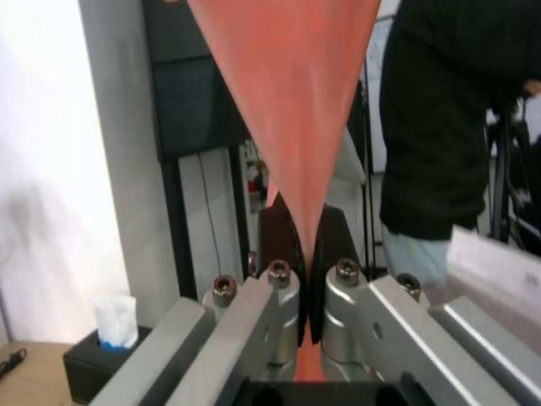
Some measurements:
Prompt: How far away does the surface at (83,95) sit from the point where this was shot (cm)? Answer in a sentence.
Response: It's about 69.3 cm away.

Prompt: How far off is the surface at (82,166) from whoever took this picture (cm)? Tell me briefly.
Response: Approximately 73.3 cm.

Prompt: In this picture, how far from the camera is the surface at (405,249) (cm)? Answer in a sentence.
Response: It's about 91.8 cm away.

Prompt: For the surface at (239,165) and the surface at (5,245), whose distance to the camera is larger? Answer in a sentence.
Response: The surface at (239,165) is further.

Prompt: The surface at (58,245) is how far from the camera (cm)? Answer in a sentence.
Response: The surface at (58,245) sits about 80.7 cm away.

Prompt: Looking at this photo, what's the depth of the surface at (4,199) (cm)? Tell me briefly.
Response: About 83.3 cm.

